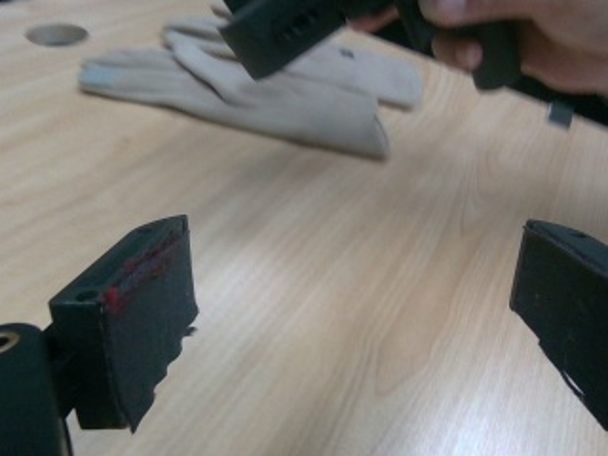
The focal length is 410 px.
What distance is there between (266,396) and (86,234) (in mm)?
131

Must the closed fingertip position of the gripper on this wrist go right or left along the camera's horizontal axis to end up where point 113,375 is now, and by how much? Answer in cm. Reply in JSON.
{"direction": "left", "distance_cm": 4.4}

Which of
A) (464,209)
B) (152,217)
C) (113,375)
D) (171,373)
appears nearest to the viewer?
(113,375)

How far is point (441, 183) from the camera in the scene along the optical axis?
11.66 inches

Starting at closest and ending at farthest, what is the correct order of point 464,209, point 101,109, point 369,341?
point 369,341
point 464,209
point 101,109

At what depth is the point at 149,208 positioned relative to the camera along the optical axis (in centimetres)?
24.4

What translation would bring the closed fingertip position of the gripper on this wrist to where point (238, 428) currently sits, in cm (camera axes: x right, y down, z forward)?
(-3.9, 7.4, 5.4)

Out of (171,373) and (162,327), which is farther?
(171,373)

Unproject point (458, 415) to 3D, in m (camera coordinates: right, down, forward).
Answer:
(0.069, 0.084, 0.181)

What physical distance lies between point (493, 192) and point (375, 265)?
4.86 inches

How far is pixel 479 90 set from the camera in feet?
0.718

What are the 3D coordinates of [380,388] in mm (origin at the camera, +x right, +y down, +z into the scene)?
(35, 73, 186)

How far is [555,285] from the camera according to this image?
3.24 inches

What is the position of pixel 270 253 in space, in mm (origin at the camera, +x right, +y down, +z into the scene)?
(-18, 14, 232)

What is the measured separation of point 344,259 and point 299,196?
5.6cm

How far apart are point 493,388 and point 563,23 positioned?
0.548 feet

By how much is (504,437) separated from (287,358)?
0.101 meters

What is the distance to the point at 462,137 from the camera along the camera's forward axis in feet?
1.121

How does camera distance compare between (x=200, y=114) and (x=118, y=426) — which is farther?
(x=200, y=114)

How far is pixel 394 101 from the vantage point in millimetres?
361

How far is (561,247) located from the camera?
8.1 cm

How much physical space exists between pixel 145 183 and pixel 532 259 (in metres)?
0.227

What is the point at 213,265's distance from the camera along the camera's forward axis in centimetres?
22.1

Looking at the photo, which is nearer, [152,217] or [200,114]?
[152,217]

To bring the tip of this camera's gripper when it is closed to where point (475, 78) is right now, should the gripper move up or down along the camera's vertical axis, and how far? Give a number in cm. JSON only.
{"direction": "up", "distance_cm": 8.6}

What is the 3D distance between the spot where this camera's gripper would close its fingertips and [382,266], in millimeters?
127

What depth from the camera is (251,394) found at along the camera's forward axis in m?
0.177
